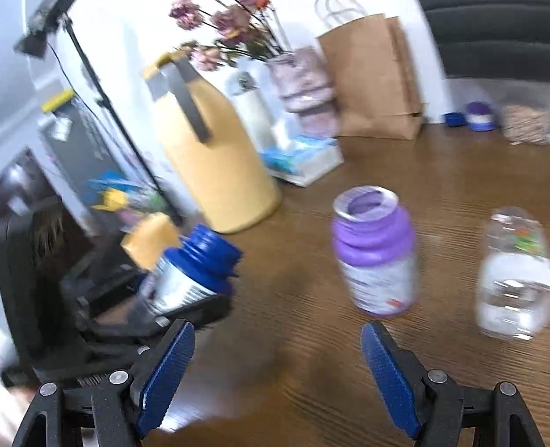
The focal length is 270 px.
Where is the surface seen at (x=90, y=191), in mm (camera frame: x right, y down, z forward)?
(-1647, -325, 2006)

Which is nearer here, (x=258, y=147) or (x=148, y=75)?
(x=148, y=75)

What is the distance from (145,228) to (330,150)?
37.4 cm

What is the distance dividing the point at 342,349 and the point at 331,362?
15 mm

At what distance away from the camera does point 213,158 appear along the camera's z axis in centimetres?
38.2

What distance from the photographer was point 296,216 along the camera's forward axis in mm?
406

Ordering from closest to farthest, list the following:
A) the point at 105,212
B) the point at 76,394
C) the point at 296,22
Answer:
the point at 76,394
the point at 296,22
the point at 105,212

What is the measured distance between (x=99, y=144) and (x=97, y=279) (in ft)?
7.830

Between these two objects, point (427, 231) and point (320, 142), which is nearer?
point (427, 231)

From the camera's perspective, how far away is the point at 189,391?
0.223 m

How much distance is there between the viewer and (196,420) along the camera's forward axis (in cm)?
19.3

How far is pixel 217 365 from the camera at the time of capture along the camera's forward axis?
0.239m

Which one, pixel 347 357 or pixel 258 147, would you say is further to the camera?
pixel 258 147

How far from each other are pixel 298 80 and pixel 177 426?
2.115 ft

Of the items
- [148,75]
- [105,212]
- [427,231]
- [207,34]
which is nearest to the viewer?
[427,231]

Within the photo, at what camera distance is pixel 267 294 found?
29.6cm

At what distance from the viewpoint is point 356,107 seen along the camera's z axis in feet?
1.769

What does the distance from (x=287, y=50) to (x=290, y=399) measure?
2.078ft

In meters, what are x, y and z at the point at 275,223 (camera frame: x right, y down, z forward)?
(0.000, -0.001, 0.414)

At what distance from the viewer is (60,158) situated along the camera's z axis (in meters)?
1.780

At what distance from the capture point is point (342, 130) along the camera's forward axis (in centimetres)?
61.0

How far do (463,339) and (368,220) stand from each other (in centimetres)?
12.3

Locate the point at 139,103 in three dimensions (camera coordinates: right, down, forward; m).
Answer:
(-0.702, -0.642, 1.190)
